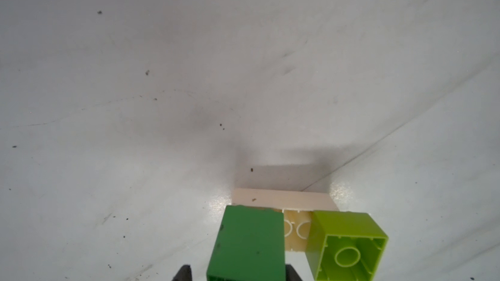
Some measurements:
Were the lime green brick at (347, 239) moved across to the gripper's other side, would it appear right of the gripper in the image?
no
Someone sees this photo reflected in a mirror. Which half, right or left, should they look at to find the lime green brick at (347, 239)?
left
